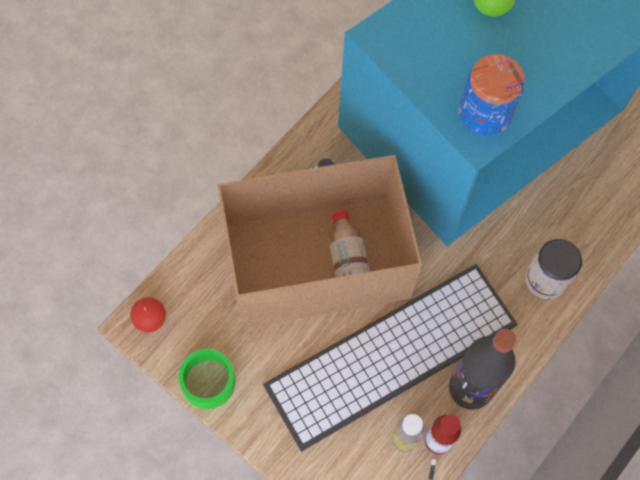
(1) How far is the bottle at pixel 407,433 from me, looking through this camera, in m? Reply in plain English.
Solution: In this image, the depth of the bottle at pixel 407,433 is roughly 1.50 metres.
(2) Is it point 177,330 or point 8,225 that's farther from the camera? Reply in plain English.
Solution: Out of point 177,330 and point 8,225, the one further from the camera is point 8,225.
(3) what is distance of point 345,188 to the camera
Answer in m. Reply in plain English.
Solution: The depth at point 345,188 is 1.69 metres.
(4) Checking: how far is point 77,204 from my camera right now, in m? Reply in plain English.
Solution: Seen from the camera, point 77,204 lies at a depth of 2.59 metres.
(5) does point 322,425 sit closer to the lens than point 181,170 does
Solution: yes
